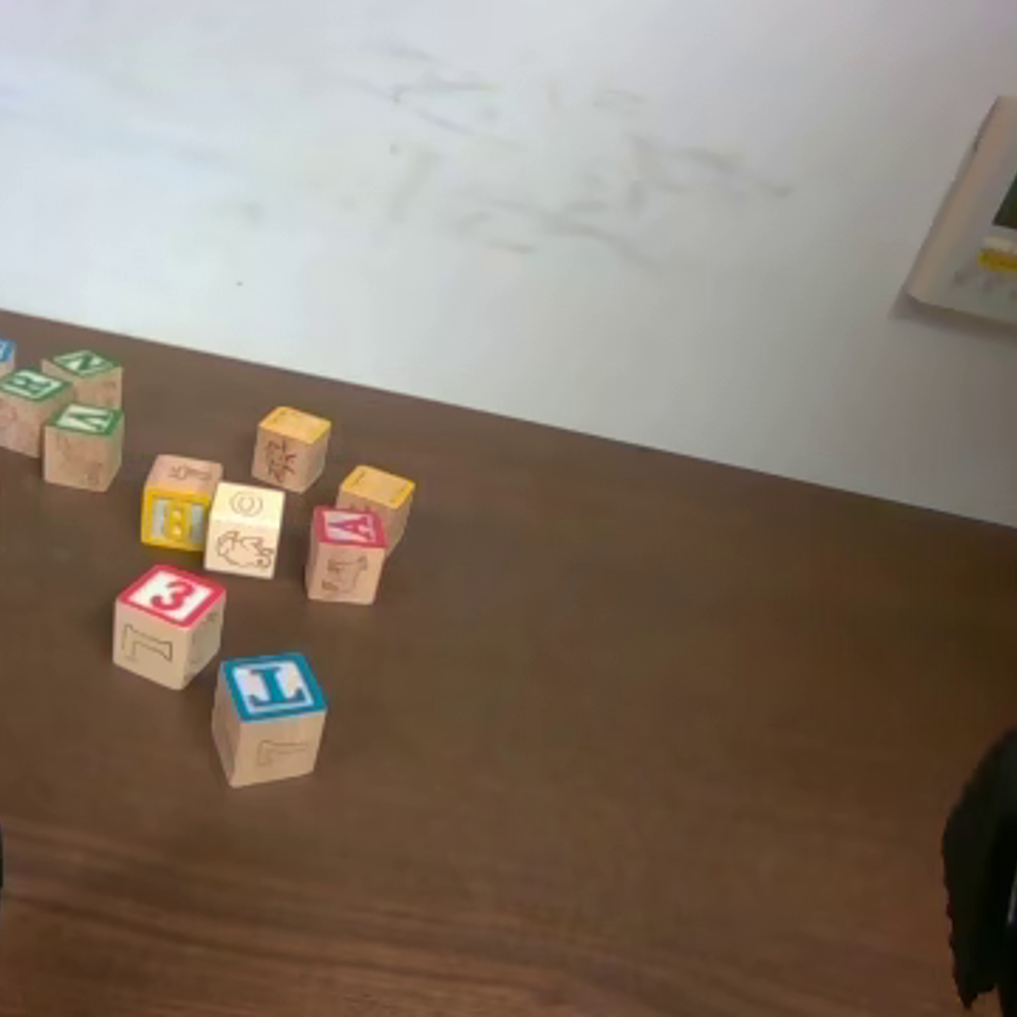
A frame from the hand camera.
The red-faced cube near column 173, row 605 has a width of 39 millimetres.
